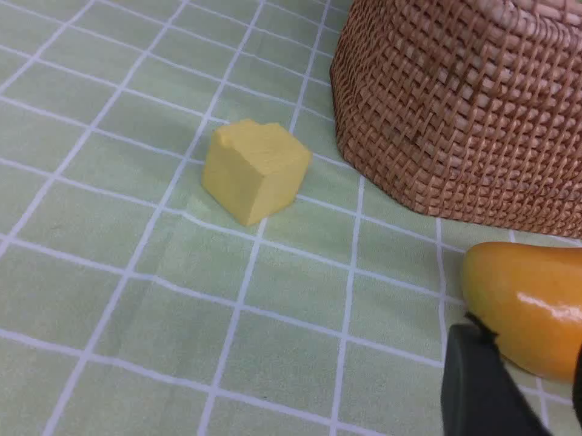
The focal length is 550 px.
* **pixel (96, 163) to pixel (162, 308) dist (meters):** 0.081
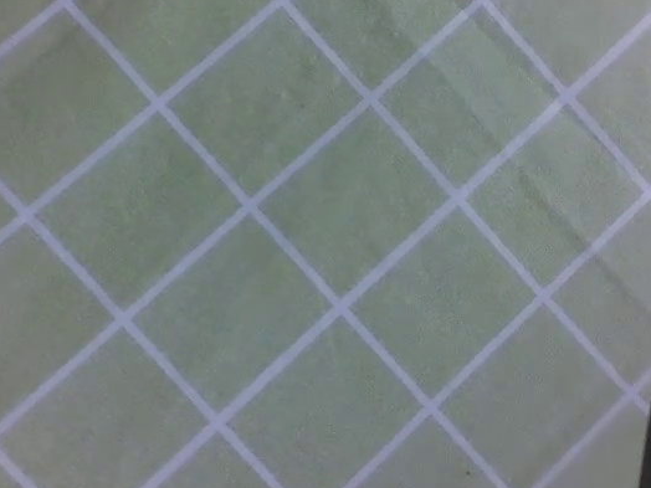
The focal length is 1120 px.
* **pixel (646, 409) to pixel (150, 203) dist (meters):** 0.160
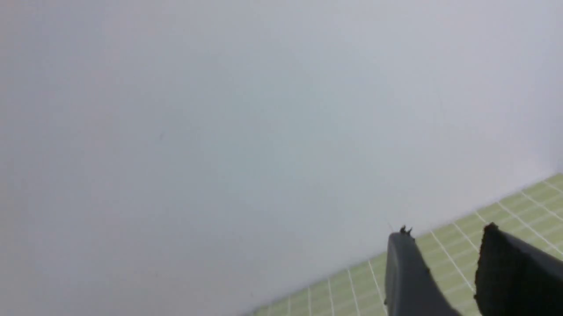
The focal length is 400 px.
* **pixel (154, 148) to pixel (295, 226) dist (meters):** 0.318
